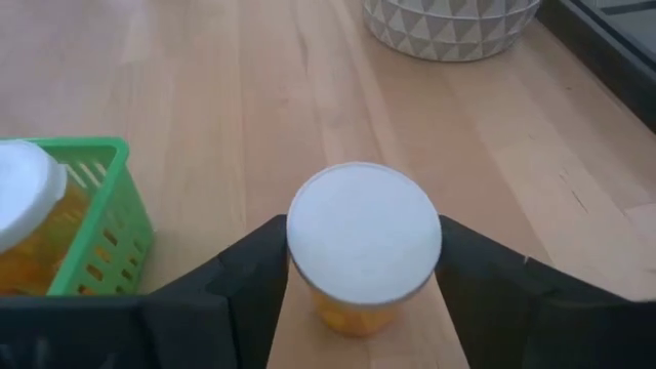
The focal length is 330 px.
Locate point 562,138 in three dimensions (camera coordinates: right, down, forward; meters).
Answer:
(0.139, -0.027, 0.194)

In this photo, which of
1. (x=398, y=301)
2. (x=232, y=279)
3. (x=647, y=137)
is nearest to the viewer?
(x=232, y=279)

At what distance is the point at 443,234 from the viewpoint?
0.307ft

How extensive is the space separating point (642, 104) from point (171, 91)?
11.90 inches

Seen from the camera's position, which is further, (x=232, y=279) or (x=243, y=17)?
(x=243, y=17)

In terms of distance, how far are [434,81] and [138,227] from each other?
0.198 m

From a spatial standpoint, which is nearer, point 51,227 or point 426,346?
point 51,227

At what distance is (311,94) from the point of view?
0.741 ft

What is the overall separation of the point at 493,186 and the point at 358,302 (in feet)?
0.420

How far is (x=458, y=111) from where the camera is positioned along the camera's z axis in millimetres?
211

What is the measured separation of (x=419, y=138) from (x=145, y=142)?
6.67 inches

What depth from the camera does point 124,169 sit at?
0.428 feet

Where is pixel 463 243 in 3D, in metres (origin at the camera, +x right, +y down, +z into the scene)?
(0.036, 0.015, 0.086)

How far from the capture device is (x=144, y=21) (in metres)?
0.292

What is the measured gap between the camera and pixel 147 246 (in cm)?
15.9

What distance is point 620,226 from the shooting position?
162 millimetres

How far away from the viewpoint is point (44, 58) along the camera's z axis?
0.265 meters
